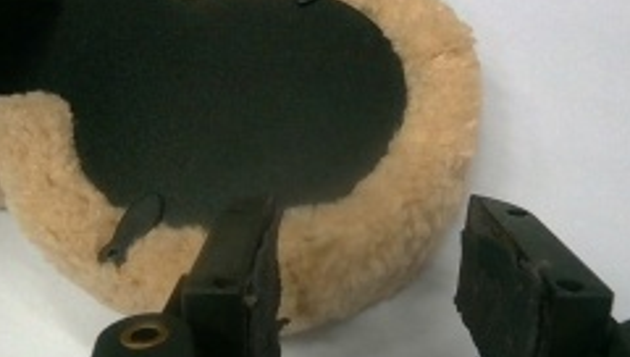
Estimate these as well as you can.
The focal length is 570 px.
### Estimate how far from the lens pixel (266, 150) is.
0.133 m.

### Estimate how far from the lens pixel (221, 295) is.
0.070 m.

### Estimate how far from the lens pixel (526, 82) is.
0.187 m.

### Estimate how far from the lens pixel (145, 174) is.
0.131 m.

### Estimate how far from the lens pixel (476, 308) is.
0.093 m.

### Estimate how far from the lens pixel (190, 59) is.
0.165 m.

